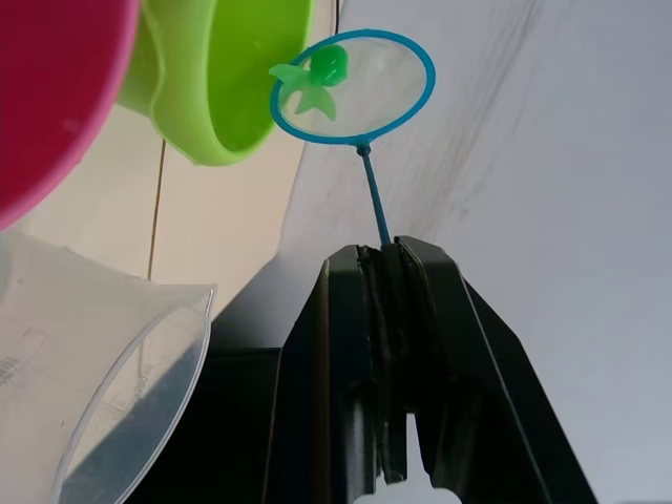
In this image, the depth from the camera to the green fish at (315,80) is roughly 19.0 centimetres.
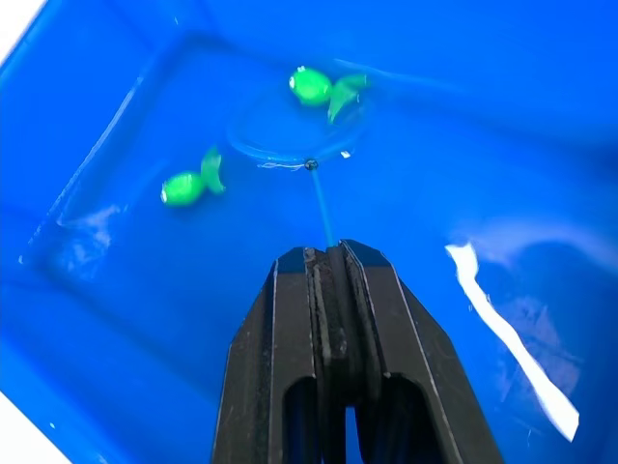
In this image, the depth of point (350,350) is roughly 6.2 centimetres.
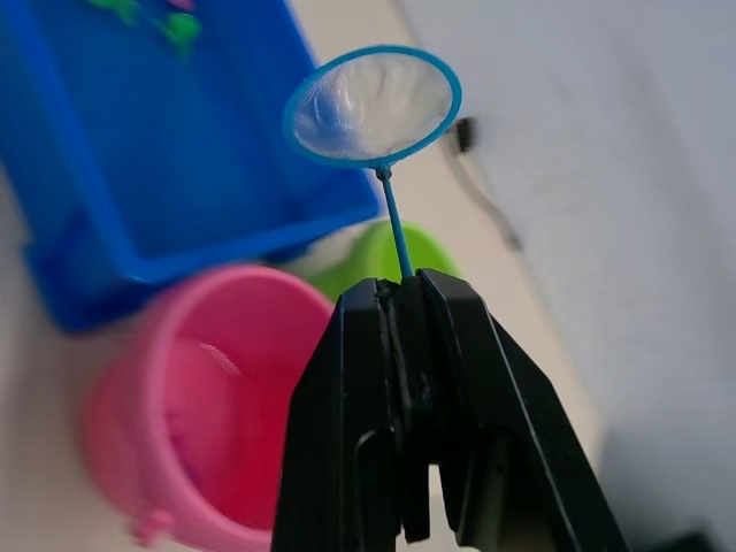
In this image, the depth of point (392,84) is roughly 19.1 centimetres.
